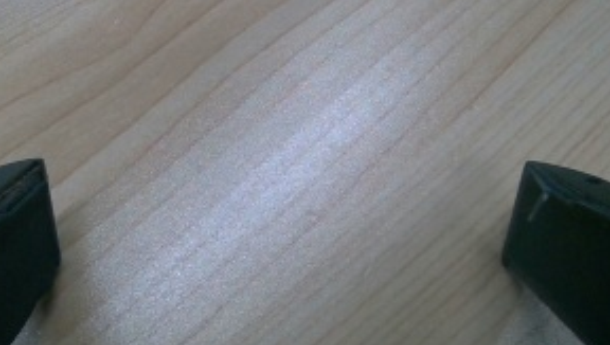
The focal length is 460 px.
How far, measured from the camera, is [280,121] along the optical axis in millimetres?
111

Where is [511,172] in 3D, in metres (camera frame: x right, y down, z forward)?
(0.048, 0.000, 0.114)

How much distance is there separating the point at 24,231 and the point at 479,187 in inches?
3.75

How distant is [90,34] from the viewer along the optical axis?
0.115m

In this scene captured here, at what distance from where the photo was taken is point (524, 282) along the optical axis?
0.103 meters

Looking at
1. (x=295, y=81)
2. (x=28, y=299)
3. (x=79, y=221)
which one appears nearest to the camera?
(x=28, y=299)

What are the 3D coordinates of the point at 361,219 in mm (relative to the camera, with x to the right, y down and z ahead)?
(12, 10, 104)

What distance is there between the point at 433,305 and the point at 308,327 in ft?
0.087

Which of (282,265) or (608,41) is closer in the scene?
(282,265)

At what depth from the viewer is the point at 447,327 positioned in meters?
0.097

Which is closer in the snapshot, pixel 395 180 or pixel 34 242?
pixel 34 242

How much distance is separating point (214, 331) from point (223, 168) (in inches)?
1.42

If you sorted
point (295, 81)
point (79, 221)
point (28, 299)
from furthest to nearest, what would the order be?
point (295, 81)
point (79, 221)
point (28, 299)

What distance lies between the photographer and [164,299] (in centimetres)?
9.1

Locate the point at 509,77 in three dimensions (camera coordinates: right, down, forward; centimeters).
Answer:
(5.2, -2.5, 12.6)

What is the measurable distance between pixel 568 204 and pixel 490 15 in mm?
80

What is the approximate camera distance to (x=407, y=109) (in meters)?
0.118

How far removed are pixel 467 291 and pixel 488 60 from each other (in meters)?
0.062

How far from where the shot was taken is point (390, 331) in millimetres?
95

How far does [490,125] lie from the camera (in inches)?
4.66

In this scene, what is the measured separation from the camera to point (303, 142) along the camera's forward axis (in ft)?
0.360

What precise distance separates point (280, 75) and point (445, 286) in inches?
2.47

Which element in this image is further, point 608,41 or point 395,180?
point 608,41
